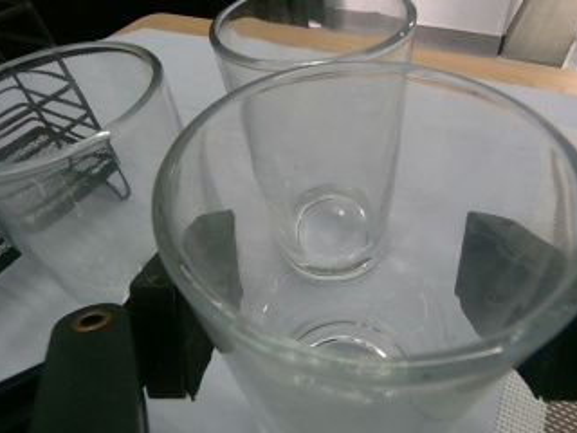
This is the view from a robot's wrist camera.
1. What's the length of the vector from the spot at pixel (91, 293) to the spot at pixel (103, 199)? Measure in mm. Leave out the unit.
42
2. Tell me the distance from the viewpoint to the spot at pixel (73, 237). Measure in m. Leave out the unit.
0.106
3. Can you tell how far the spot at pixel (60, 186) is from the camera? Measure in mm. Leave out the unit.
93
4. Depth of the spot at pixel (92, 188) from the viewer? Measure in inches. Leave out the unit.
3.8
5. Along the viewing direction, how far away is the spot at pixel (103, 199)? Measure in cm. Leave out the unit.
10.1
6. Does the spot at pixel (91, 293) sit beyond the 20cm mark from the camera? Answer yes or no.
No.
